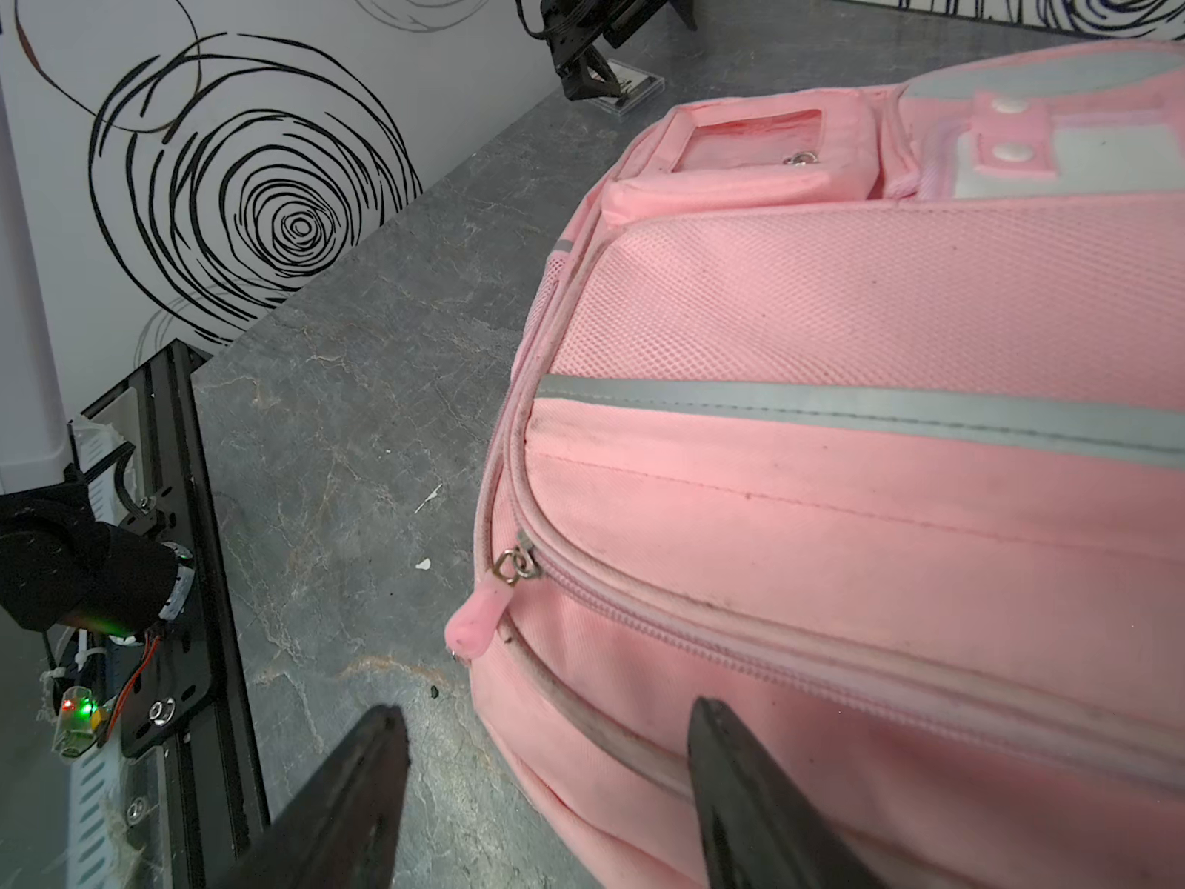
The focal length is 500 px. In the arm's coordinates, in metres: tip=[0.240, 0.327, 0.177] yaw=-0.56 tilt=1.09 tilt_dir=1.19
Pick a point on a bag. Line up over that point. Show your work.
Bag: at (878, 479)
Spot straight below the gripper: (594, 743)
Error right in the picture ≈ 0.076 m
Error up in the picture ≈ 0.044 m
Picture right, in the arm's axes = (cos(yaw), sin(yaw)) = (cos(-0.56), sin(-0.56)) = (0.847, -0.531)
Picture up, in the arm's axes = (-sin(yaw), cos(yaw)) = (0.531, 0.847)
Move = error right * picture right + error up * picture up = 0.076 * (0.847, -0.531) + 0.044 * (0.531, 0.847) = (0.088, -0.003) m
Goal = tip + move = (0.240, 0.327) + (0.088, -0.003) = (0.328, 0.324) m
Distance to move = sqrt(0.088^2 + (-0.003)^2) = 0.088 m
Lined up before moving (within 0.02 m)? 0.088 >= 0.02, so no
